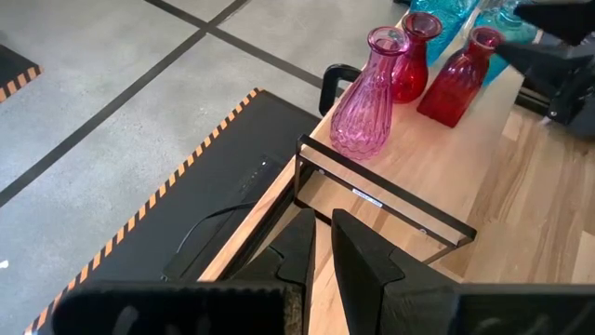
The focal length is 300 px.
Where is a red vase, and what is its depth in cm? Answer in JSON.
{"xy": [453, 89], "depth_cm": 34.3}
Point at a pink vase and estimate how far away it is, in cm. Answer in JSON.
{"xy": [360, 121], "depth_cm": 31.0}
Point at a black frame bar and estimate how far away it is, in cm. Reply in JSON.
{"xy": [420, 204], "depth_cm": 29.6}
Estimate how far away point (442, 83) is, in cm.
34.6
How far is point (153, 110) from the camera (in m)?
1.65
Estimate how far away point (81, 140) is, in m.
1.55
